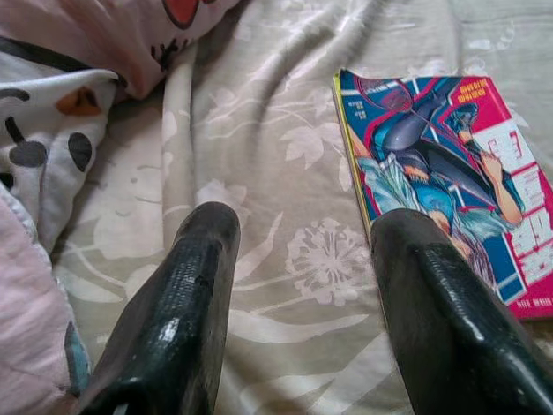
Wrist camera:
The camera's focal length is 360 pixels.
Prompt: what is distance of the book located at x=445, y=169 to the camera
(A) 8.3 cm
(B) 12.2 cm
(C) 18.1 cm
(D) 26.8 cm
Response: D

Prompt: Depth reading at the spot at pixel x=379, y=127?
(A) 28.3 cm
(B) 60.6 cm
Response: A

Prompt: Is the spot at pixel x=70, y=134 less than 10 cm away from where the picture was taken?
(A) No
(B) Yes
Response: A

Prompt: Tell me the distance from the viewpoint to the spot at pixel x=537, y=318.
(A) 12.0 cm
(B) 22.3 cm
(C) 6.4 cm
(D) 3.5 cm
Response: B

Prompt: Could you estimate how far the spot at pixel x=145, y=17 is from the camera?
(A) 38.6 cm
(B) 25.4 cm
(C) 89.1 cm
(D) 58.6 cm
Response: B

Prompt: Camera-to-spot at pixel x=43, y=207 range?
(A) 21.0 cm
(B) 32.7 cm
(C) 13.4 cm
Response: A

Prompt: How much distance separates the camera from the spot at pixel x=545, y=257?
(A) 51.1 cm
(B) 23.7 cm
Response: B

